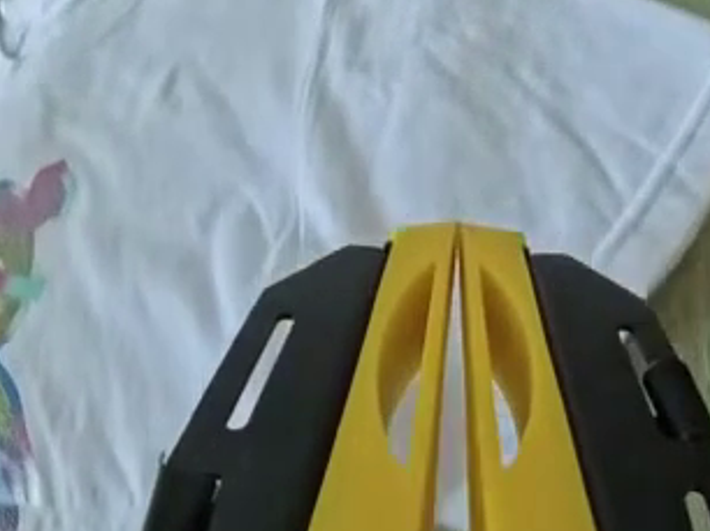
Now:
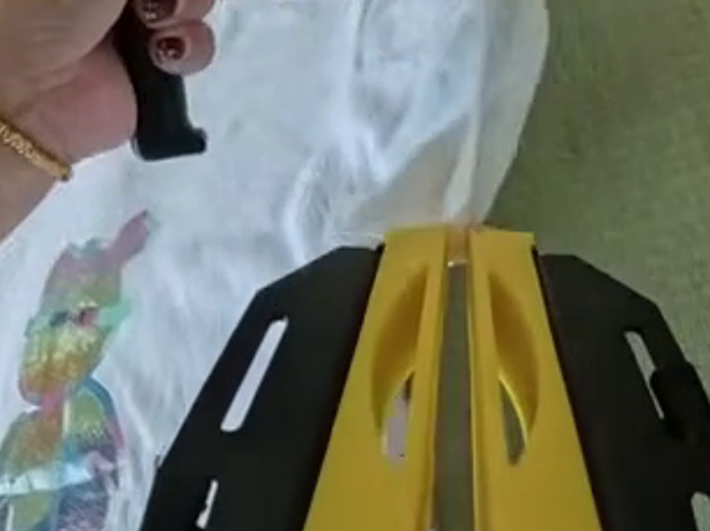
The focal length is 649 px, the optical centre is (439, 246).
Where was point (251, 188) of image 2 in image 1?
[181, 182]
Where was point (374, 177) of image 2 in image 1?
[316, 221]
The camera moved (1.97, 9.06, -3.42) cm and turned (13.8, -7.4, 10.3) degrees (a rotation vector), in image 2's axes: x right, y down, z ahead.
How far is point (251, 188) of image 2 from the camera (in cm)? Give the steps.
In image 1: (181, 182)
Lens distortion: too large to triangulate
Depth ≈ 33.2 cm
